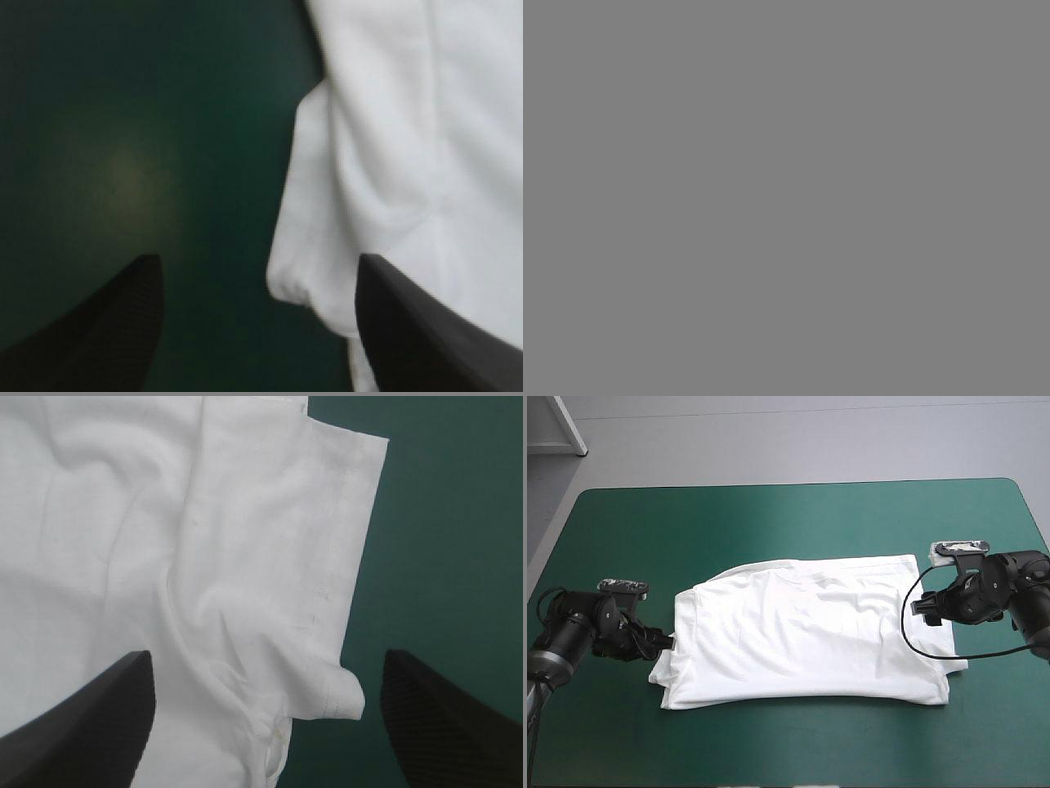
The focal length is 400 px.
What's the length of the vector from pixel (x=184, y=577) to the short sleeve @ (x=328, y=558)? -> About 0.09 meters
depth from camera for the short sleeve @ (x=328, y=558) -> About 0.25 meters
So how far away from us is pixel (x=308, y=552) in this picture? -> About 0.25 meters
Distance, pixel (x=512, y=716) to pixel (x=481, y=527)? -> About 0.12 meters
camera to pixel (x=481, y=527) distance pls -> About 0.25 meters
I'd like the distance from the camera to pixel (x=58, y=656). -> About 0.25 meters
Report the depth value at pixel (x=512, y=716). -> About 0.25 meters
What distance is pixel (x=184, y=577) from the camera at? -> About 0.25 meters
